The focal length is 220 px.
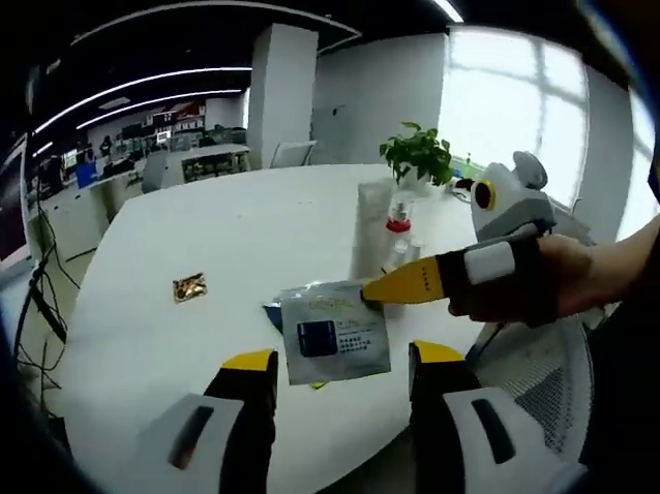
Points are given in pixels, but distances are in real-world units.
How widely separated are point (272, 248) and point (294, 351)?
14.20 inches

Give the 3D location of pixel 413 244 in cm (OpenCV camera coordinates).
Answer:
(11.0, -0.3, 27.5)

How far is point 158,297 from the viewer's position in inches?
11.49

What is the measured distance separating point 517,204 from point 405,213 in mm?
188

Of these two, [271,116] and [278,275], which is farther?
[271,116]

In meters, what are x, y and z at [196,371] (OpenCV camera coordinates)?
(-0.169, 0.156, 0.203)

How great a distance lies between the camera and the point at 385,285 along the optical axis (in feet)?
0.420

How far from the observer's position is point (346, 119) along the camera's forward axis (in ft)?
9.868

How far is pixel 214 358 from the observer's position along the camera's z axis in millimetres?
227

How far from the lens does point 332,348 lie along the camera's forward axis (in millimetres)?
122

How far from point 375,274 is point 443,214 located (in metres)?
0.603

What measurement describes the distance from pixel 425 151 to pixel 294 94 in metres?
2.493

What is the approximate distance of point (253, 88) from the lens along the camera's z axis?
2.403 meters

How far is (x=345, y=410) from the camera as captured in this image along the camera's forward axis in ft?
0.632

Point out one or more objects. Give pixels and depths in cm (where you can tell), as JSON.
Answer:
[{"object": "small gold packet", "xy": [188, 286], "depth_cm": 32.8}, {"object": "mesh chair", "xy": [532, 356]}, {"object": "potted plant", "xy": [418, 154], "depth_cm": 86.8}, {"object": "round white table", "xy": [237, 237], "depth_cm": 49.0}, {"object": "blue label", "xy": [336, 338], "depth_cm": 12.6}]

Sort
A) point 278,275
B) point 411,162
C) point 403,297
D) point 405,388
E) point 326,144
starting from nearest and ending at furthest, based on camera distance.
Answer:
1. point 403,297
2. point 405,388
3. point 278,275
4. point 411,162
5. point 326,144

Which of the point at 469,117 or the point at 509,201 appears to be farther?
the point at 469,117

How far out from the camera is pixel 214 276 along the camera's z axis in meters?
0.363
